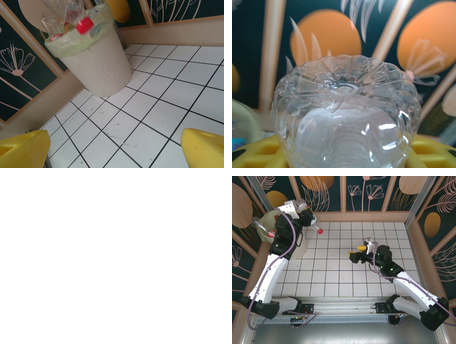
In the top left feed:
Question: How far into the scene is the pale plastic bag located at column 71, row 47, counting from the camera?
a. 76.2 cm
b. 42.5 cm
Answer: b

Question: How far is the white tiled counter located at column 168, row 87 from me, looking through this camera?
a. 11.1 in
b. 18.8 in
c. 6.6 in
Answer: b

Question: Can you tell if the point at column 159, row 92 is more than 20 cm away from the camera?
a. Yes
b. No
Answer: a

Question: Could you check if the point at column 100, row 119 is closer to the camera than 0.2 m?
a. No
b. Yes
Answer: a

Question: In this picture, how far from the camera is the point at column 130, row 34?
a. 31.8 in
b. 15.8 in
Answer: a

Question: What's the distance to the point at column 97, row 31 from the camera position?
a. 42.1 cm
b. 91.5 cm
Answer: a

